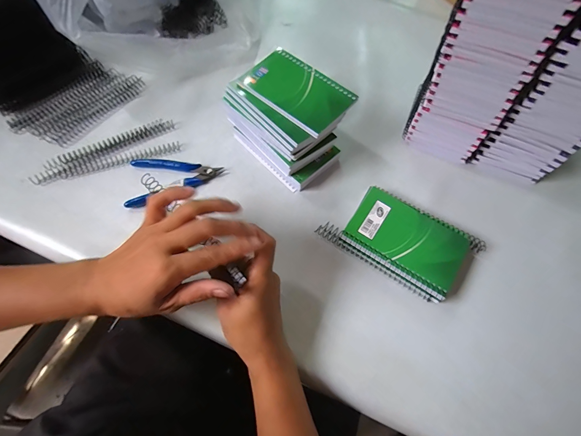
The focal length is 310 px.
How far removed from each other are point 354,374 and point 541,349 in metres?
0.220

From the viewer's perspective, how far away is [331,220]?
1.286 feet

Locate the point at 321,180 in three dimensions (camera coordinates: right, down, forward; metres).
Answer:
(0.042, -0.051, 0.419)

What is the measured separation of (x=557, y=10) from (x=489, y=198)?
0.215 meters

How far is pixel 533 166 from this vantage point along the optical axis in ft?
1.328

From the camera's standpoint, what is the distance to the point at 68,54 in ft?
1.547

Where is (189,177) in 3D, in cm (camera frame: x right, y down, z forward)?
(-13.2, -5.3, 40.5)

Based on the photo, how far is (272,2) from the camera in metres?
0.572

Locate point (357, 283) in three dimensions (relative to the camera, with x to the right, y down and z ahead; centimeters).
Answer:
(7.6, 7.5, 35.1)

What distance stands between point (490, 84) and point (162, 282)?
0.388 m

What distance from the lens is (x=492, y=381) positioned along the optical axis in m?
0.332

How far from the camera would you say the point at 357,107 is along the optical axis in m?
0.485

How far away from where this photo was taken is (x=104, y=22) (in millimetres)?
489

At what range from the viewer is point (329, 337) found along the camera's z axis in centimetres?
32.8

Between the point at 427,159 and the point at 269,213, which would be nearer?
the point at 269,213

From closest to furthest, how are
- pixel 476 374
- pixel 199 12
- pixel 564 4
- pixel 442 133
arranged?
pixel 564 4 → pixel 476 374 → pixel 442 133 → pixel 199 12

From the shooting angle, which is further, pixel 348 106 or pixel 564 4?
pixel 348 106

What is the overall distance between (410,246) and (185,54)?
44.0 cm

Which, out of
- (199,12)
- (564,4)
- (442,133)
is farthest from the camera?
(199,12)

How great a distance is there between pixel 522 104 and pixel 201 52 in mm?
454

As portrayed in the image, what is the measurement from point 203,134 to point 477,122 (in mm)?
362

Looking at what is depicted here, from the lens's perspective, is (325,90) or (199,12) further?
(199,12)

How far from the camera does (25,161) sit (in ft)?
1.326
